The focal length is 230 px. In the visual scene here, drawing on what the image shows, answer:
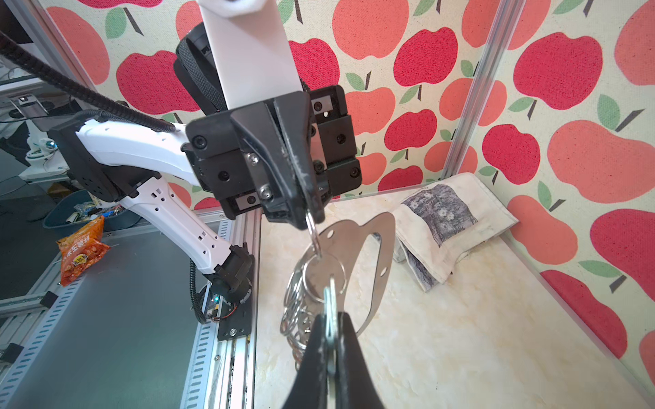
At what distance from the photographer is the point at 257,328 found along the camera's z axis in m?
0.527

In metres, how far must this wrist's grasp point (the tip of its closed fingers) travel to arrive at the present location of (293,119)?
0.088

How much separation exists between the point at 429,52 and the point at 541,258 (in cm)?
58.7

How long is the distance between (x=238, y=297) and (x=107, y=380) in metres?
0.279

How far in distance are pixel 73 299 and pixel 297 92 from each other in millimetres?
840

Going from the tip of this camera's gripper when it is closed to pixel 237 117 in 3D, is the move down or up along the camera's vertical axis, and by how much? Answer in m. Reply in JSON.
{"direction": "up", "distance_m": 0.088}

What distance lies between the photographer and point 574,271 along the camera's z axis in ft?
1.748

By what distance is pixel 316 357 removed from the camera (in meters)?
0.071

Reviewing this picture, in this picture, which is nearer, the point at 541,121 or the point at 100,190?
the point at 100,190

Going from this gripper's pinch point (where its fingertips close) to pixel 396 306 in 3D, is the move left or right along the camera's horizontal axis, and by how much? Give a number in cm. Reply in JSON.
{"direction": "right", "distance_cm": 16.2}

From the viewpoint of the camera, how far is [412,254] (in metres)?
0.583

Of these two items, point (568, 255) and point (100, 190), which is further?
point (568, 255)

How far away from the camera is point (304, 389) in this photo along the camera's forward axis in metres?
0.061

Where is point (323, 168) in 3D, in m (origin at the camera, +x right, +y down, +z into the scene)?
(-0.003, -0.017, 0.141)

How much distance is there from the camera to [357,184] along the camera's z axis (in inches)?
6.38

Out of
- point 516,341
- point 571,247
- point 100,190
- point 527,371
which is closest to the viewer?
point 100,190

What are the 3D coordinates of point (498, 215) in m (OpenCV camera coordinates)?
(0.480, 0.048, 0.650)

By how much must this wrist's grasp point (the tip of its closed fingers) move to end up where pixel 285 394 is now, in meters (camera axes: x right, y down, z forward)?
(-0.085, 0.303, 0.344)

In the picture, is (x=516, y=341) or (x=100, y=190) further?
(x=516, y=341)

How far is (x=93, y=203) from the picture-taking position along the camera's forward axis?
754 mm

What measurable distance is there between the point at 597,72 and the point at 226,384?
91.7cm

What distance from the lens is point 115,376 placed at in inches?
18.48

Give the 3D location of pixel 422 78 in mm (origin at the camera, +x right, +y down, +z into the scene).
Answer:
(266, -316, 653)

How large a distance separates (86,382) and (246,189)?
65.1cm

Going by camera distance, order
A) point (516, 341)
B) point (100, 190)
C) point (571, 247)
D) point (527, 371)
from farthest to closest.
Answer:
1. point (571, 247)
2. point (516, 341)
3. point (527, 371)
4. point (100, 190)

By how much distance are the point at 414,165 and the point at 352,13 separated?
507mm

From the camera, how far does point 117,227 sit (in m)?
0.741
